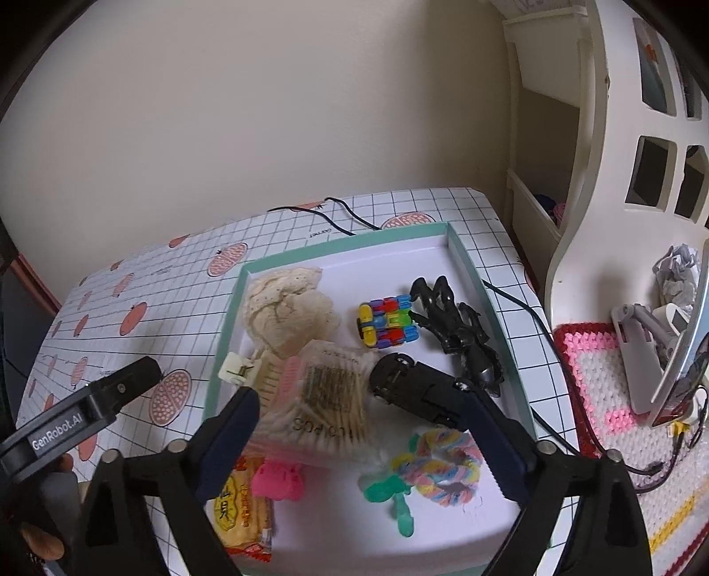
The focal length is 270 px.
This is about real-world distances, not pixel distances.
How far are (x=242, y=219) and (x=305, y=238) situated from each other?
0.173 m

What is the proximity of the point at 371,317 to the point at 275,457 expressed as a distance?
121 millimetres

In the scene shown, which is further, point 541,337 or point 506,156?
point 506,156

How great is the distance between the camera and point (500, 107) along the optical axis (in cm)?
30.6

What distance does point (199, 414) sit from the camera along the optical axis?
0.710 ft

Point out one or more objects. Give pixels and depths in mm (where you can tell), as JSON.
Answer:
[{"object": "shallow teal-rimmed white tray", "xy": [461, 253], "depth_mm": 242}, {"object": "multicoloured block toy", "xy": [388, 321], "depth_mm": 197}, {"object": "black plastic spider", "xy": [461, 328], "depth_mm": 189}, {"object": "crumpled cream knit cloth", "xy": [284, 310], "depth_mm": 231}, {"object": "clear cotton-swab pack", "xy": [328, 399]}, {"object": "yellow snack packet", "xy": [237, 510], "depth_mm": 131}]

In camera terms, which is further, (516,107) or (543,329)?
(516,107)

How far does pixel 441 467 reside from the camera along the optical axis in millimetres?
129

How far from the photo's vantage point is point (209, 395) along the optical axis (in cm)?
19.4

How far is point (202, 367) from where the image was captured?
25.2cm

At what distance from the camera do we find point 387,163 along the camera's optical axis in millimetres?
421

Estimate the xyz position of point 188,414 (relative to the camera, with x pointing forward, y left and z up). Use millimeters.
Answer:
(218, 169, -101)

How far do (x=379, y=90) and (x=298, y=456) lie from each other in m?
0.471

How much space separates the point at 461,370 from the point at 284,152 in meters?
0.445

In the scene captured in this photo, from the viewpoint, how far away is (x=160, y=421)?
216 millimetres

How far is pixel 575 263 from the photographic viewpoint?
18.6cm

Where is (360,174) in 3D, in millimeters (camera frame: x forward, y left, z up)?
(440, -2, 244)

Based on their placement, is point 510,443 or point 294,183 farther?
point 294,183
